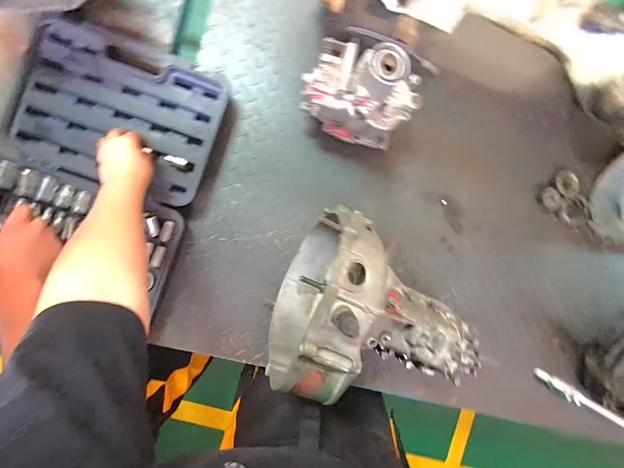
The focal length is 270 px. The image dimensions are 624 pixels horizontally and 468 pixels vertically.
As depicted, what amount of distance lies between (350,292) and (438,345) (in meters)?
0.212

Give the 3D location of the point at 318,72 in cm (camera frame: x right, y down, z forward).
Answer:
(1.1, -29.2, 49.1)

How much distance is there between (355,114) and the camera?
1.689ft

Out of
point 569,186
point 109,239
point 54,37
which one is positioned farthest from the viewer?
point 569,186

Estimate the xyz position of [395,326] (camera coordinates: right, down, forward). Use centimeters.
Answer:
(13.5, 14.9, 43.7)

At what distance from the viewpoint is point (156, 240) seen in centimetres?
53.0

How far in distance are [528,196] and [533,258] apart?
153mm

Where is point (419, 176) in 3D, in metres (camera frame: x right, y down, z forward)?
(0.256, -0.137, 0.643)

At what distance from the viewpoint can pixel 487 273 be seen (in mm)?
665

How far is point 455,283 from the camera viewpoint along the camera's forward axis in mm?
648

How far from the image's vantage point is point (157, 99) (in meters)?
0.539

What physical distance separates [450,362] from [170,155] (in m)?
0.638

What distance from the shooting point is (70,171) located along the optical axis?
0.521 metres

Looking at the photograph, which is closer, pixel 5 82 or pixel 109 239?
pixel 109 239

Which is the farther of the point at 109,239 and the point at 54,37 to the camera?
the point at 54,37

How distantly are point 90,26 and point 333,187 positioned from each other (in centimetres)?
57.5

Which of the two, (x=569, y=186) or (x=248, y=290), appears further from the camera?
(x=569, y=186)

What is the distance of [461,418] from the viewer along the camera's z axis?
4.330 ft

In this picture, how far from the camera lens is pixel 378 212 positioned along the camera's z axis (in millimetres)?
632

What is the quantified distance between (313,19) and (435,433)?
1.802m

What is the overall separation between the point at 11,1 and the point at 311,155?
62.0 centimetres

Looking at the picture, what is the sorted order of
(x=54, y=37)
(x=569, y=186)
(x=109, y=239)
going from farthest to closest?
1. (x=569, y=186)
2. (x=54, y=37)
3. (x=109, y=239)

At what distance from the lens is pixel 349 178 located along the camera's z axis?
0.613 m
